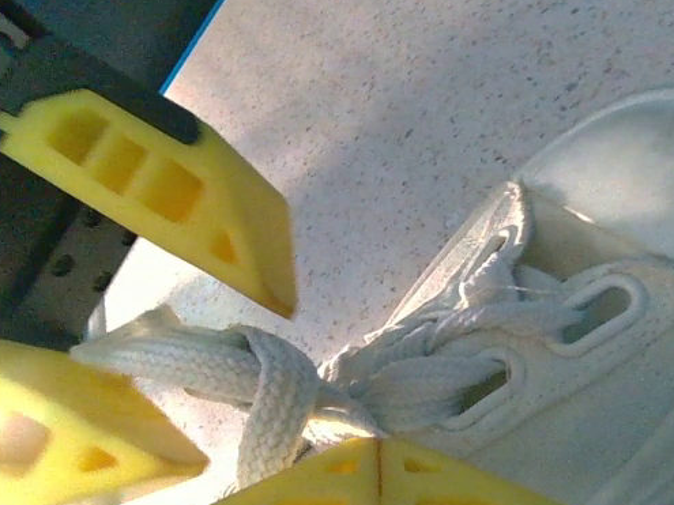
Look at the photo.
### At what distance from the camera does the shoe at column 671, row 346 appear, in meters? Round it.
0.11 m

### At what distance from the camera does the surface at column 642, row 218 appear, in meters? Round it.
0.12 m

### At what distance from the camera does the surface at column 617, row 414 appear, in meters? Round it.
0.11 m

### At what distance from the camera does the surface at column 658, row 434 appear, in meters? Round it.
0.11 m

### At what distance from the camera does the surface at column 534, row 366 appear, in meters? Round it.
0.12 m

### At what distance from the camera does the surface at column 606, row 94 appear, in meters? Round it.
0.20 m

